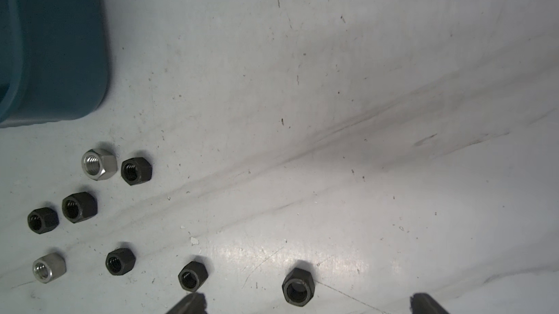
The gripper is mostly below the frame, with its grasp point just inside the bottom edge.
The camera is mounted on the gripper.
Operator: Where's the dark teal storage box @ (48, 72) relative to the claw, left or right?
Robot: left
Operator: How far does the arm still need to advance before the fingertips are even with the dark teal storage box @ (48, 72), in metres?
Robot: ~0.107 m
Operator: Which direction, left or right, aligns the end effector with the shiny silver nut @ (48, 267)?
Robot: left
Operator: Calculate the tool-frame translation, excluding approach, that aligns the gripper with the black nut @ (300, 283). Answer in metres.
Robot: left 0.009 m and down 0.074 m
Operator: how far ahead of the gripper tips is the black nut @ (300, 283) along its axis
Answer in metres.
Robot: ~0.072 m
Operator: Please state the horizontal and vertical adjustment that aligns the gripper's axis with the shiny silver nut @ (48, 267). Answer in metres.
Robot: left 0.255 m and down 0.088 m
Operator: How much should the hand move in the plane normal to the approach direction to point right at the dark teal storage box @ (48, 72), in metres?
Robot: left 0.181 m and up 0.076 m
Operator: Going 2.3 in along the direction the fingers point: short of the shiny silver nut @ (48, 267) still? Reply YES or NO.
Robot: YES
